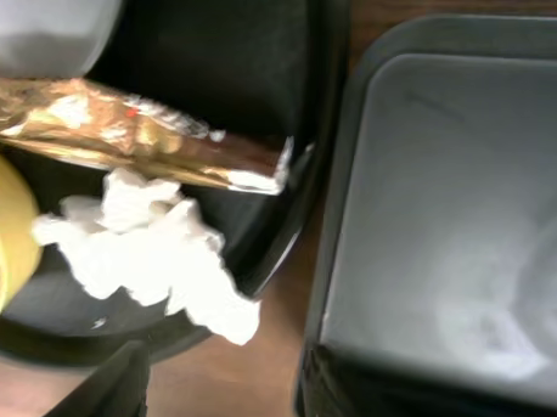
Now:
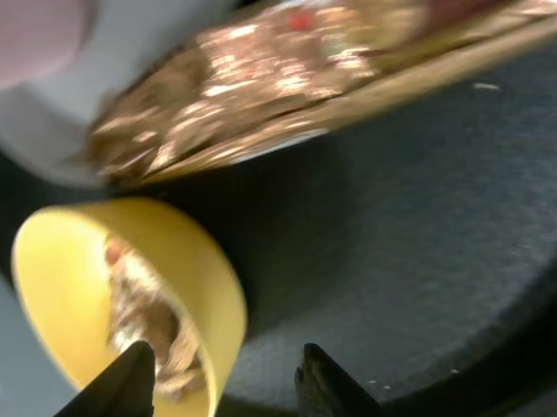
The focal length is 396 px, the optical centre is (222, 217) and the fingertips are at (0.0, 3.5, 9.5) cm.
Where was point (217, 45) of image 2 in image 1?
[85, 94]
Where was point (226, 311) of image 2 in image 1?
[24, 251]
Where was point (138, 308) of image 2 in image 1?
out of view
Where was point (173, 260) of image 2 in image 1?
out of view
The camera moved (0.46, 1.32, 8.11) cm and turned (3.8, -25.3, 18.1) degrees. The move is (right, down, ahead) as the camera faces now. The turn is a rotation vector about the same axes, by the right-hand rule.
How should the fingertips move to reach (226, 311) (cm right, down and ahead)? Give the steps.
In image 1: (24, 251)
Lens distortion: small
Corrected for the turn = (24, 251) rotated by (-3.8, 25.3, -18.1) degrees = (232, 301)
Disparity in y = 301 - 311 = -10 px
Pixels from centre = 301 - 217 = 84 px
Depth = (focal length * move down - pixels from centre * move ahead) / disparity = (396 * 1.32 - 84 * 8.11) / (-10) = (522.72 - 681.24) / (-10) = -158.52 / (-10) = 15.9 cm
Right of the camera = (x - centre x) * depth / focal length = (226 - 222) * 15.9 / 396 = 0.2 cm
Down from the camera = (y - centre y) * depth / focal length = (311 - 217) * 15.9 / 396 = 3.8 cm
Offset = (right, down, depth) - fingertips = (0.2, 3.8, 15.9) - (0.0, 3.5, 9.5) = (0.2, 0.3, 6.4) cm
Between the fingers? no
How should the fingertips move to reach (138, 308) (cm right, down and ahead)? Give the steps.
In image 1: out of view, so can't triangulate
Depth by eye ~ 19.1 cm
Right of the camera = (x - centre x) * depth / focal length = (138 - 222) * 19.1 / 396 = -4.1 cm
Down from the camera = (y - centre y) * depth / focal length = (308 - 217) * 19.1 / 396 = 4.4 cm
Offset = (right, down, depth) - fingertips = (-4.1, 4.4, 19.1) - (0.0, 3.5, 9.5) = (-4.1, 0.9, 9.6) cm
Between the fingers? no
